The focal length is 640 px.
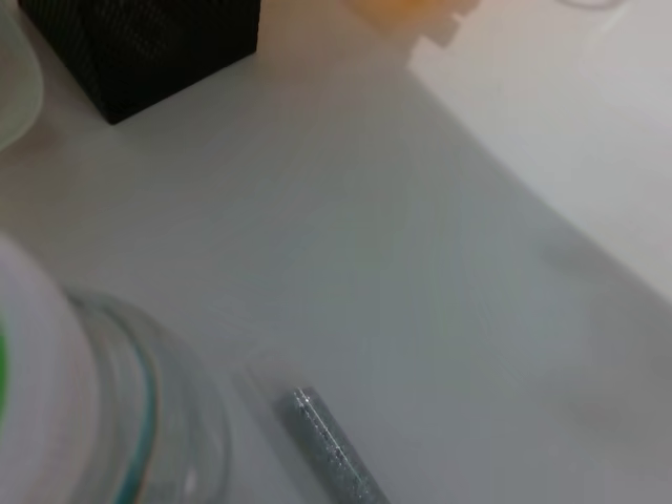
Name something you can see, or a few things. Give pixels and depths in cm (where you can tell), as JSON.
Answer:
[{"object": "pen holder", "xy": [148, 43], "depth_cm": 22.4}, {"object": "bottle", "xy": [96, 421]}, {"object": "glue", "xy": [331, 453], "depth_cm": 21.9}]

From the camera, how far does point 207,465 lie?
0.690 ft

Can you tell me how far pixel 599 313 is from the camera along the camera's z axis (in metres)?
0.259

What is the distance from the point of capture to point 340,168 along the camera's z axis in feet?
0.859

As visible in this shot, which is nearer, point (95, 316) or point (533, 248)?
point (95, 316)

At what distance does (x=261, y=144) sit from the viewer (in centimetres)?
25.9

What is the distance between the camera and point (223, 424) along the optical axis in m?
0.216

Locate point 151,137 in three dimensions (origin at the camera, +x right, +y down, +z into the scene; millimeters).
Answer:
(-69, -46, 252)

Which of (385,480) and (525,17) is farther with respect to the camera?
(525,17)

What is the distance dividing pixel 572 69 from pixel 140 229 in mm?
212

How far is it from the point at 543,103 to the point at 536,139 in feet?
0.068

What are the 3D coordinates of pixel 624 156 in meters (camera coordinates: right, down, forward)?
(0.133, -0.044, 0.292)

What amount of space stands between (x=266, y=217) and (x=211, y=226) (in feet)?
0.069

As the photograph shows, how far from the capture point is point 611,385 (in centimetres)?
24.8

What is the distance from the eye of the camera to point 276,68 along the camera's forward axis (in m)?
0.275

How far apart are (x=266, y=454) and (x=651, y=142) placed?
223 millimetres

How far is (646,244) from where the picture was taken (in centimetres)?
27.6

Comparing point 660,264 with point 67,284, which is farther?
point 660,264
